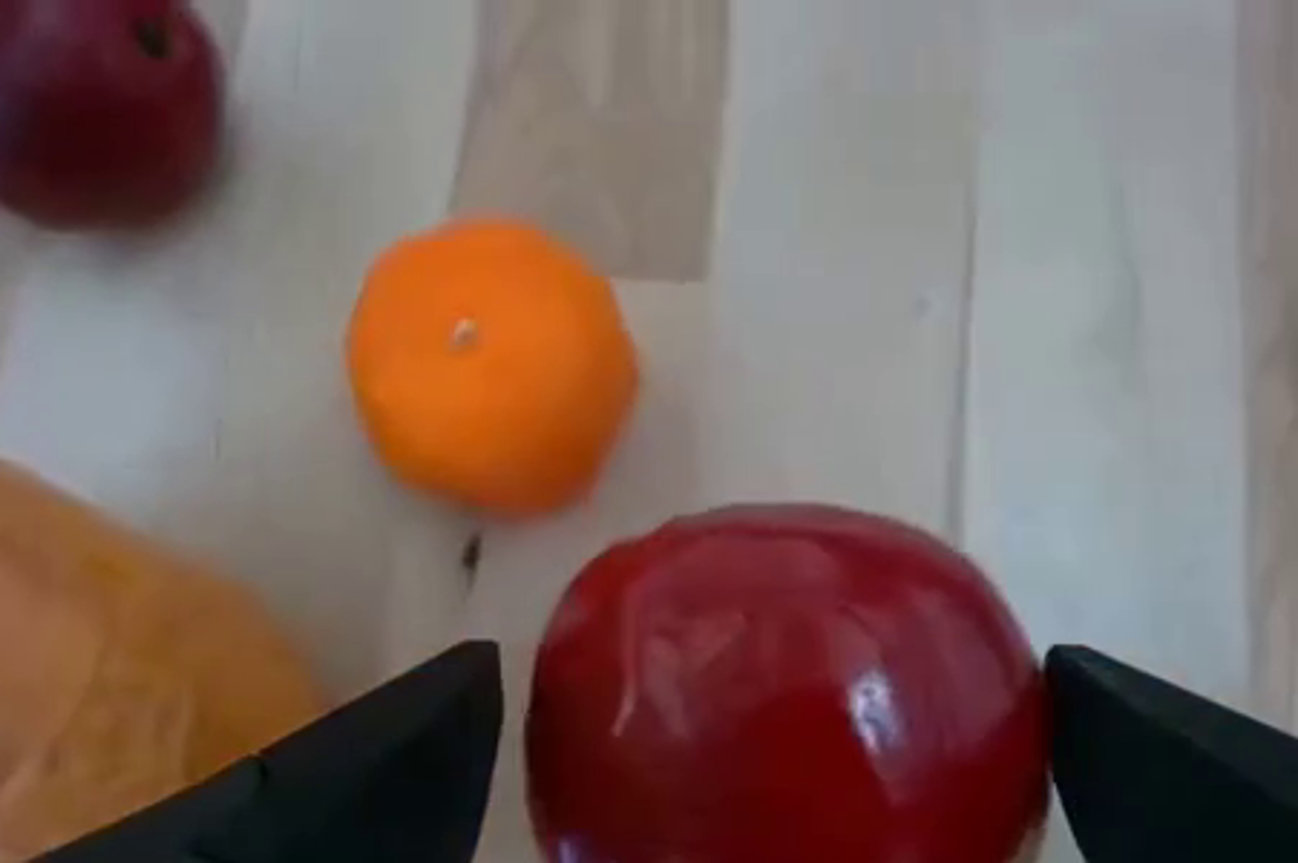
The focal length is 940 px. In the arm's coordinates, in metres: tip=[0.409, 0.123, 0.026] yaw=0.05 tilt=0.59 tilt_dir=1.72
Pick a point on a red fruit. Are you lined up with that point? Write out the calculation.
Red fruit: at (790, 720)
Spot straight below the gripper: (776, 679)
Offset right in the picture ≈ 0.001 m
Offset up in the picture ≈ -0.005 m
Picture right, in the arm's axes = (cos(yaw), sin(yaw)) = (cos(0.05), sin(0.05)) = (0.999, 0.050)
Picture up, in the arm's axes = (-sin(yaw), cos(yaw)) = (-0.050, 0.999)
Move = offset right * picture right + offset up * picture up = 0.001 * (0.999, 0.050) + (-0.005) * (-0.050, 0.999) = (0.001, -0.005) m
New position = tip + move = (0.409, 0.123) + (0.001, -0.005) = (0.410, 0.118) m
Distance to move = sqrt(0.001^2 + (-0.005)^2) = 0.005 m
Lined up (within 0.02 m)? 0.005 < 0.02, so yes
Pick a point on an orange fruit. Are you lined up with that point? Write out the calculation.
Orange fruit: at (490, 349)
Spot straight below the gripper: (776, 679)
Offset right in the picture ≈ -0.036 m
Offset up in the picture ≈ 0.042 m
Picture right, in the arm's axes = (cos(yaw), sin(yaw)) = (cos(0.05), sin(0.05)) = (0.999, 0.050)
Picture up, in the arm's axes = (-sin(yaw), cos(yaw)) = (-0.050, 0.999)
Move = offset right * picture right + offset up * picture up = -0.036 * (0.999, 0.050) + 0.042 * (-0.050, 0.999) = (-0.038, 0.040) m
New position = tip + move = (0.409, 0.123) + (-0.038, 0.040) = (0.371, 0.163) m
Distance to move = sqrt((-0.038)^2 + 0.040^2) = 0.055 m
Lined up (within 0.02 m)? 0.055 >= 0.02, so no
